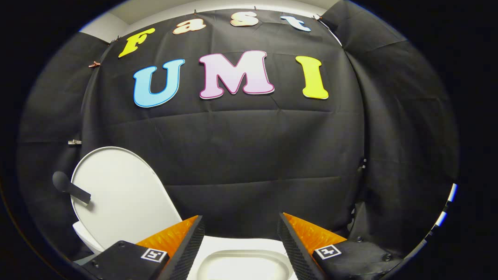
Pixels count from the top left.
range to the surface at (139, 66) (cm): 65.8
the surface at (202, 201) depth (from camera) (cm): 71.3
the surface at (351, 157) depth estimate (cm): 76.8
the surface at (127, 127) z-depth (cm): 65.6
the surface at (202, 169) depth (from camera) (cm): 71.4
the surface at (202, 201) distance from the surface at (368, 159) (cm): 105.7
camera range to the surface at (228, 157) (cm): 72.7
